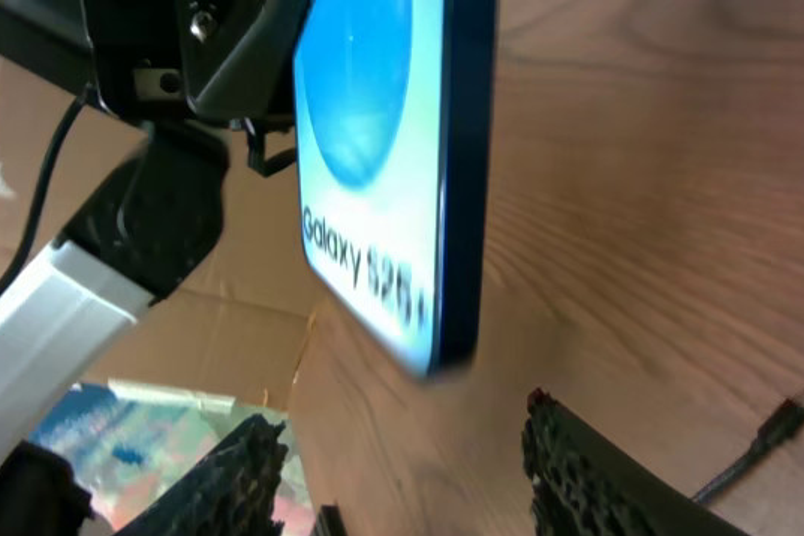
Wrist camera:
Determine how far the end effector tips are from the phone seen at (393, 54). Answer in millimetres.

72 millimetres.

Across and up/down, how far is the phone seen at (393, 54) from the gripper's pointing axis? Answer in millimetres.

Right 2 millimetres, up 70 millimetres.

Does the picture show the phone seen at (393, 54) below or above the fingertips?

Above.

